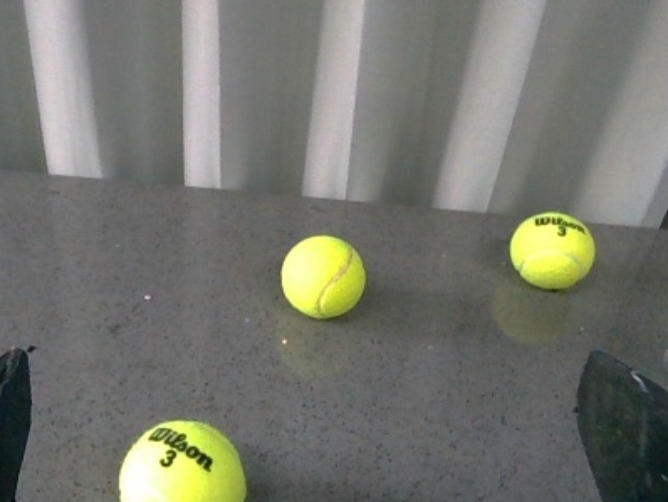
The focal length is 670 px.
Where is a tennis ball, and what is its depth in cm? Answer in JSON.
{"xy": [180, 475], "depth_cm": 34.1}
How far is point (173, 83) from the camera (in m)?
0.697
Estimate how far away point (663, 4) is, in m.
0.598
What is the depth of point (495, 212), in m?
0.725
